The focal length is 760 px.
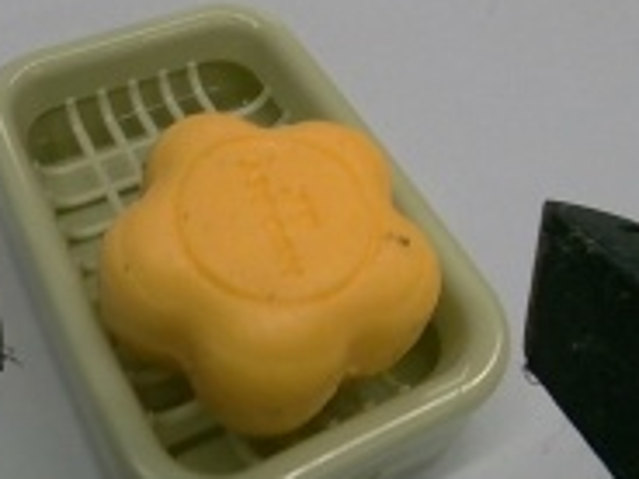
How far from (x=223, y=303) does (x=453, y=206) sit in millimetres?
104

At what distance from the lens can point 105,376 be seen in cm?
13.9

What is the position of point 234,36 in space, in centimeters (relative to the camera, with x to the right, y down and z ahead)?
(-2.3, -5.5, 20.1)

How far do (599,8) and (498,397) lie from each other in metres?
0.161

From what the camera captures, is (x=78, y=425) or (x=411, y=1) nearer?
(x=78, y=425)

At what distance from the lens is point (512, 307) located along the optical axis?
0.205 meters

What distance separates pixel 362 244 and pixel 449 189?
0.087 m

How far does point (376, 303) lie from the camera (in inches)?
5.48

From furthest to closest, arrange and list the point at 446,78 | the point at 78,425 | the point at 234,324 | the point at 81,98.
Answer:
the point at 446,78, the point at 81,98, the point at 78,425, the point at 234,324

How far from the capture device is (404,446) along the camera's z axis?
0.486 feet

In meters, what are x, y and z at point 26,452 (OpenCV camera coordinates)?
(-0.064, 0.047, 0.158)

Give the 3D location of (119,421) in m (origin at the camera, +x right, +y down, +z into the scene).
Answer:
(-0.036, 0.033, 0.135)

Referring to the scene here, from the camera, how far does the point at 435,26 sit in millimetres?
262

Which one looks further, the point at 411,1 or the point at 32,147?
the point at 411,1

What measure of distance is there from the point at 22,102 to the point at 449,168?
12.2cm

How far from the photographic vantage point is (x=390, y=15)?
0.261 m

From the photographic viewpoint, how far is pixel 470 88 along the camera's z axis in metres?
0.248

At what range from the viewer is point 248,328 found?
5.16 inches

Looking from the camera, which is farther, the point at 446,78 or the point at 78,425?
the point at 446,78

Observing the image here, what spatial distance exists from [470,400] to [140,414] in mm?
64

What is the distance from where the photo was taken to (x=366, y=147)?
0.158 m

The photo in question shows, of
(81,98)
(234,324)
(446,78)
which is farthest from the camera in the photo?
(446,78)
